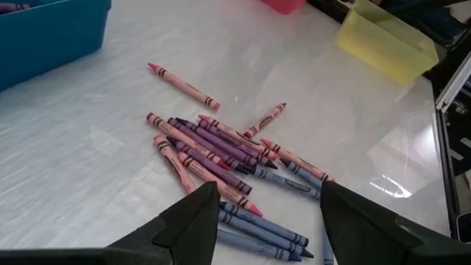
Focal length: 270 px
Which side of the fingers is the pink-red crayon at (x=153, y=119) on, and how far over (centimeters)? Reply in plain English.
Best guess: 9.7cm to the left.
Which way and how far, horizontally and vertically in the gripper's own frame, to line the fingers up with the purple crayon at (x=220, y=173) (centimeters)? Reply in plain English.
It's 3.2cm to the left and 4.9cm down.
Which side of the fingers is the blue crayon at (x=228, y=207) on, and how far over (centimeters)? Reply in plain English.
Best guess: 2.4cm to the left.
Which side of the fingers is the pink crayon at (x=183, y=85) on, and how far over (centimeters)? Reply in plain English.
Best guess: 7.8cm to the left.
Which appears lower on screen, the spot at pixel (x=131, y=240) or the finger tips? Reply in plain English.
In the picture, the spot at pixel (x=131, y=240) appears lower than the finger tips.
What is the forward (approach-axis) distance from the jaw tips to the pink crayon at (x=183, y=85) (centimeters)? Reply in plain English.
21.0cm from the fingertips.
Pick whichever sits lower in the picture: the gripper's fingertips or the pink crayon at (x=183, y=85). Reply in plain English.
In the picture, the gripper's fingertips appear lower than the pink crayon at (x=183, y=85).
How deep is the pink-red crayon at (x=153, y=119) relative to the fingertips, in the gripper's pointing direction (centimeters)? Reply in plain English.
15.6cm or so.
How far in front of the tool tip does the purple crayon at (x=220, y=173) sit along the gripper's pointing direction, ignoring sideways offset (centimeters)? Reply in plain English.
It's 12.6cm.
